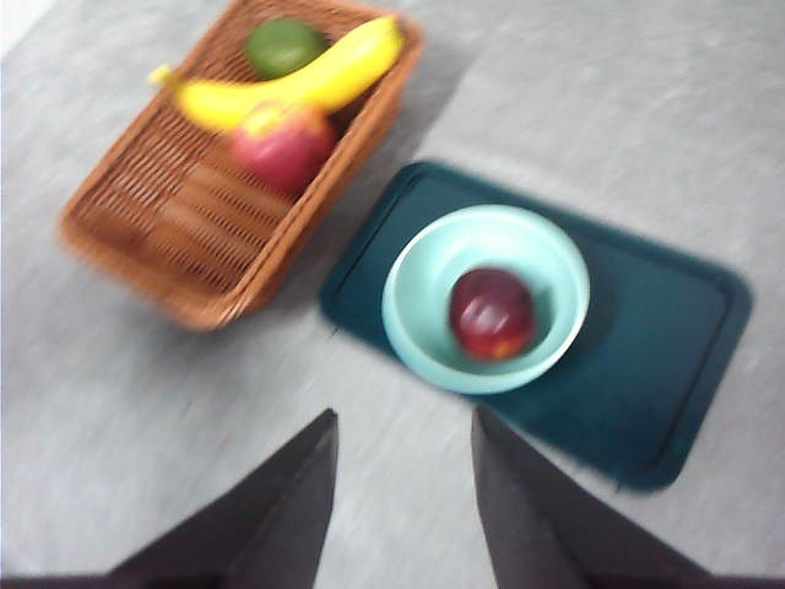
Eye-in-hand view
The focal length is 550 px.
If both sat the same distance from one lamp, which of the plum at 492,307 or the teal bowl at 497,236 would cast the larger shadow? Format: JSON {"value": "the teal bowl"}
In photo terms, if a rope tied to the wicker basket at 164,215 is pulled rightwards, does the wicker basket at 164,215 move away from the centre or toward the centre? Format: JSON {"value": "toward the centre"}
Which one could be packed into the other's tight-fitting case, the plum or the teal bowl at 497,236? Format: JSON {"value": "the plum"}
